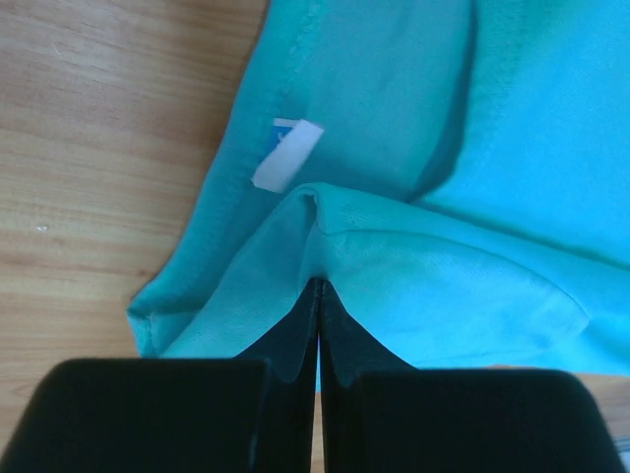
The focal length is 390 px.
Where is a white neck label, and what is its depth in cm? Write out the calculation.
Position in the image: (285, 155)
Endpoints: (274, 192), (301, 119)
Span in pixels = sqrt((301 - 274)^2 + (192 - 119)^2) = 78 px
True span ≈ 2.6 cm
Distance from the camera = focal length * true span / span in pixels = 390 * 2.6 / 78 = 13.0 cm
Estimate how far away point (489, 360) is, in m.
0.230
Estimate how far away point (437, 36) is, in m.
0.109
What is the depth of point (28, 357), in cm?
15.6
